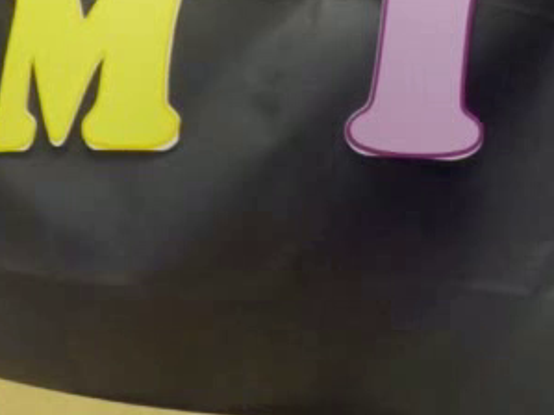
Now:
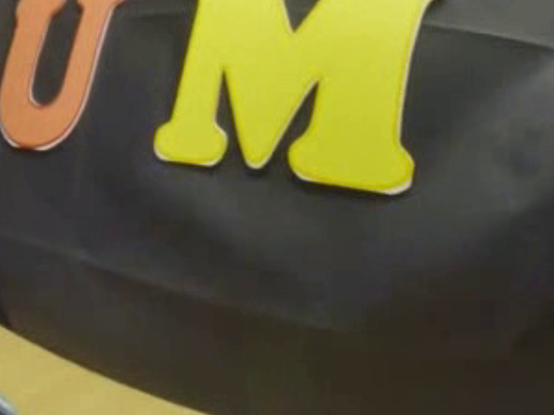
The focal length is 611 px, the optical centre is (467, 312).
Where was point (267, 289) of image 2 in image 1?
[69, 257]
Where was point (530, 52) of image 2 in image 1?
[281, 3]
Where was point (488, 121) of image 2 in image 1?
[240, 71]
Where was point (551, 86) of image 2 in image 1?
[297, 30]
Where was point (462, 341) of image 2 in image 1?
[248, 284]
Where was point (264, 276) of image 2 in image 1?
[65, 245]
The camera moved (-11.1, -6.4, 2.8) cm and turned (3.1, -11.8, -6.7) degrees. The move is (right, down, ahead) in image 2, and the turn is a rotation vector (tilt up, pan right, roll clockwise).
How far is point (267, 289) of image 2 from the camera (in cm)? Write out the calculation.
In image 1: (69, 257)
Lens distortion: too large to triangulate
Depth ≈ 76.0 cm
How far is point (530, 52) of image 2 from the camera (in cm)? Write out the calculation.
In image 1: (281, 3)
Lens distortion: too large to triangulate
Depth ≈ 65.7 cm
